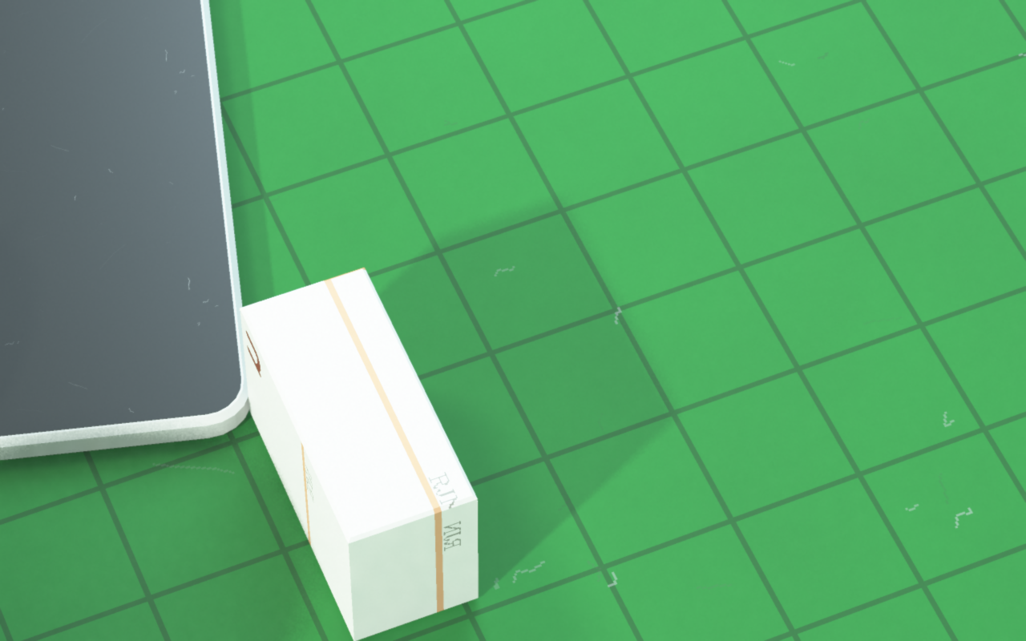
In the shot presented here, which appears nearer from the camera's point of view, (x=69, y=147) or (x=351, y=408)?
(x=351, y=408)

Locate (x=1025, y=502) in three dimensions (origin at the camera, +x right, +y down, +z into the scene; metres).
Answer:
(0.116, 0.041, 0.836)

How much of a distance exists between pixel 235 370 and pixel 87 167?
70mm

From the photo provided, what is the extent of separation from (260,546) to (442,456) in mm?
59

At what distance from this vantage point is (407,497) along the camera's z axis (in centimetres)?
78.6

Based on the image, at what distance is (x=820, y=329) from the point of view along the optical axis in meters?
0.864

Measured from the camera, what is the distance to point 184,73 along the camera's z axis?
898mm

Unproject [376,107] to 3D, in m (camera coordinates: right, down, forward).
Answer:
(-0.033, -0.052, 0.903)

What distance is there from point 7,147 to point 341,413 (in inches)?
5.31

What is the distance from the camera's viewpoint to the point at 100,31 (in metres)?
0.906

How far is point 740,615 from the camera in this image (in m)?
0.818

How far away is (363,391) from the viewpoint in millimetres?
803

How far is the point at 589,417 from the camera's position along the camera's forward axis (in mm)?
849

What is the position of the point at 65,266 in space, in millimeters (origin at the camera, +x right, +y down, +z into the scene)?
(-105, -13, 864)

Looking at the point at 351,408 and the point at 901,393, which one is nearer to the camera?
the point at 351,408

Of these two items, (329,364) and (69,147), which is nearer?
(329,364)

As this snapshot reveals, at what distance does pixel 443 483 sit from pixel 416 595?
3.3 cm

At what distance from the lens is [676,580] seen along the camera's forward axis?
82.3 cm

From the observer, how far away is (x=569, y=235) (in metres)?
0.880

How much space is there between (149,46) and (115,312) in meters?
0.081

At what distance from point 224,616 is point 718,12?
0.691 ft
